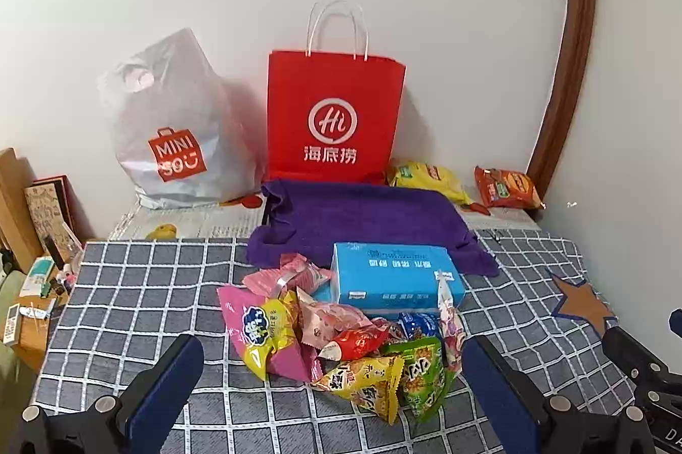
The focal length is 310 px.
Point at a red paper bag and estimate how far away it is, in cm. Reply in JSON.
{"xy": [335, 120], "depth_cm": 51.1}
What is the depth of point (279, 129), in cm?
51.4
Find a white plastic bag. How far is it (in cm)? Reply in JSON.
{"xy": [177, 136], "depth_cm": 44.1}
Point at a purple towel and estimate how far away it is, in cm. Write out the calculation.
Position in the image: (364, 221)
Opposite edges: (262, 223), (473, 231)
Apparent size = √((473 - 262)² + (231 - 223)²) = 211 px
Physical size ≈ 34.7 cm
Distance = focal length · physical size / apparent size = 310 · 34.7 / 211 = 51.0 cm
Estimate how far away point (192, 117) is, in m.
0.423
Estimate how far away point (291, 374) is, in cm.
29.5
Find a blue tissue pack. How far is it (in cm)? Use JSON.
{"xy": [393, 275], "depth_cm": 35.8}
